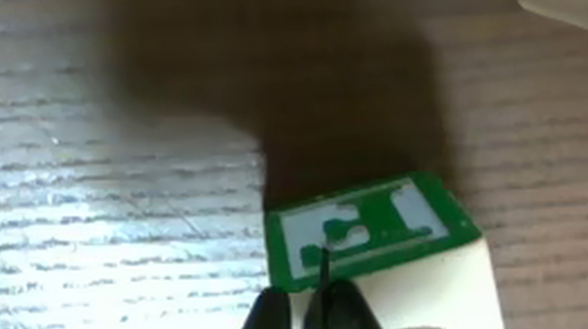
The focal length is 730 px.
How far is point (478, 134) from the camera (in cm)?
12.5
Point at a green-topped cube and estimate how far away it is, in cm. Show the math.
Location: (386, 221)
Opposite edges: (268, 255), (455, 204)
Apparent size = √((455 - 268)² + (255 - 204)²) = 194 px
Physical size ≈ 2.9 cm
Depth = focal length · physical size / apparent size = 730 · 2.9 / 194 = 10.9 cm
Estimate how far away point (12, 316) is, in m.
0.124
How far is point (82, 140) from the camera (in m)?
0.118
